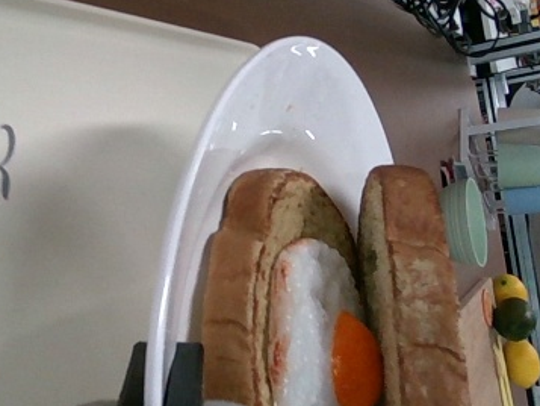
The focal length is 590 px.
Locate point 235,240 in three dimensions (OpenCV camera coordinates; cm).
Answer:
(-1.2, 1.2, 19.5)

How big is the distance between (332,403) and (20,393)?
118 mm

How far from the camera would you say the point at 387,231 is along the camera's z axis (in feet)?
0.703

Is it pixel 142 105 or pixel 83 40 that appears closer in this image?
pixel 83 40

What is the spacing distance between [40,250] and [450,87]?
0.968 metres

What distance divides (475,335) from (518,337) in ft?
0.492

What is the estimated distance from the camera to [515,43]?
1.254m

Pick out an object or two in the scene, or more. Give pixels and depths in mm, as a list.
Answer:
- egg slice [319, 315]: 203 mm

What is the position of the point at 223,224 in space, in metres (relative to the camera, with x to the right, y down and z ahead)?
(-0.016, 0.007, 0.202)

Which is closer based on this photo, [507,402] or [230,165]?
[230,165]

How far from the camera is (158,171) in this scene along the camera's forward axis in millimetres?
309

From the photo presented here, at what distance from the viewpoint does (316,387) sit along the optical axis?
0.622ft

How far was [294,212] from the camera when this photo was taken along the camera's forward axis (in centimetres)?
21.4

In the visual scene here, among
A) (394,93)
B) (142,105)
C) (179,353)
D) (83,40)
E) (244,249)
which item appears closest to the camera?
(179,353)

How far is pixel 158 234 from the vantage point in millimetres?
303

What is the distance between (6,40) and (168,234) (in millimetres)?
145

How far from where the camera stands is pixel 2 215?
22.0 cm

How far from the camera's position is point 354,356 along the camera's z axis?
200 millimetres
